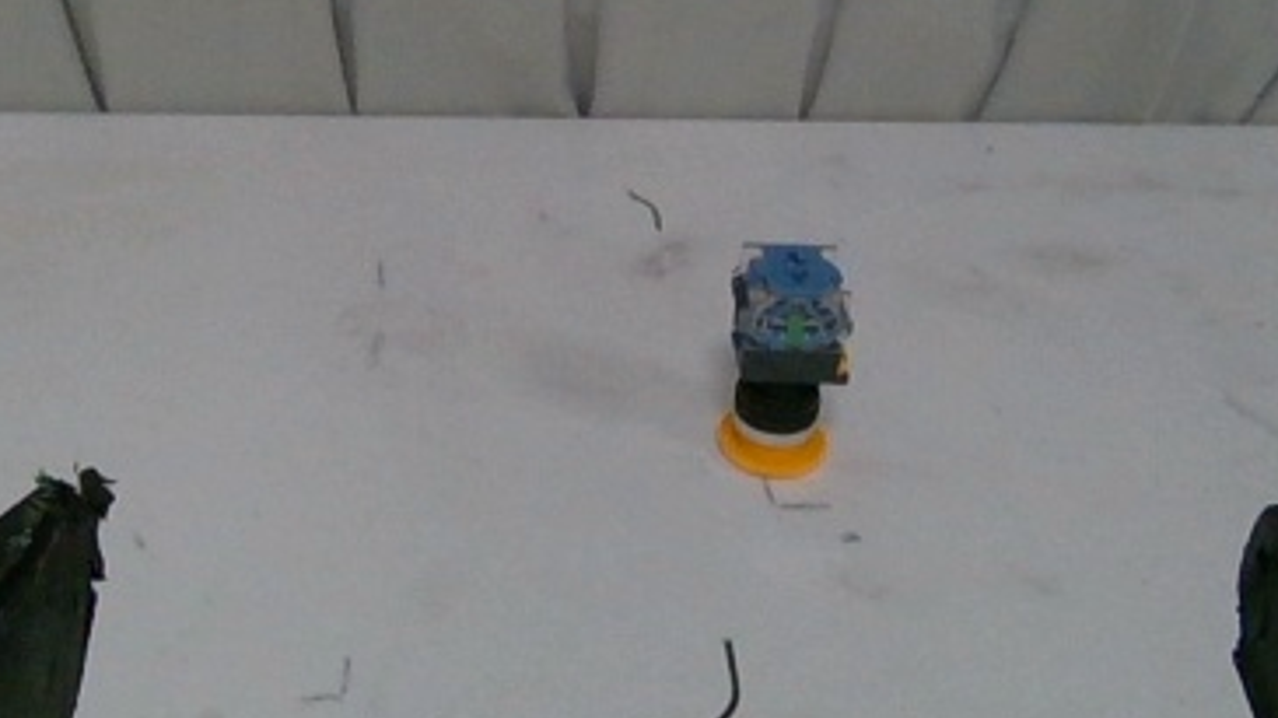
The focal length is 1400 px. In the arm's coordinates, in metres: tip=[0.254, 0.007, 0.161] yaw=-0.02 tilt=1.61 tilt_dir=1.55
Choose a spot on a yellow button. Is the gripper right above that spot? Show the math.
Yellow button: pixel (779, 376)
Spot straight below the gripper: below the picture
Offset right in the picture ~ 0.080 m
Offset up in the picture ~ 0.304 m
Picture right, in the arm's axes = (cos(yaw), sin(yaw)) = (cos(-0.02), sin(-0.02)) = (1.000, -0.020)
Picture up, in the arm's axes = (-sin(yaw), cos(yaw)) = (0.020, 1.000)
Move = offset right * picture right + offset up * picture up = 0.080 * (1.000, -0.020) + 0.304 * (0.020, 1.000) = (0.086, 0.302) m
Goal = tip + move = (0.254, 0.007) + (0.086, 0.302) = (0.340, 0.309) m
Length of the move = sqrt(0.086**2 + 0.302**2) = 0.314 m
Lined up (within 0.02 m)? 0.314 >= 0.02, so no
